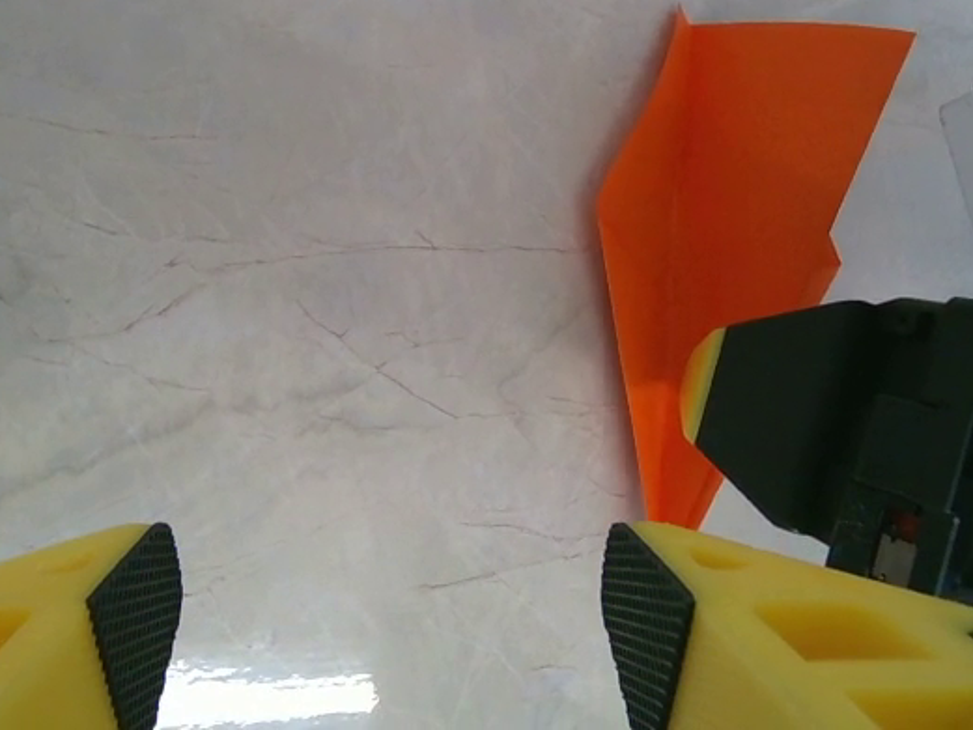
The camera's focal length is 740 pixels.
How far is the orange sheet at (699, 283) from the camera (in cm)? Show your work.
Real size ≈ 15.6 cm
Edge pixels: (640, 465), (785, 24)
Size in the image = √((785 - 640)² + (465 - 24)²) = 464 px
Depth = focal length × real size / size in the image = 740 × 15.6 / 464 = 24.9 cm
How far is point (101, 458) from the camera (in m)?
0.17
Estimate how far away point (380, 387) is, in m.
0.21
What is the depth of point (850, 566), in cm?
15.5
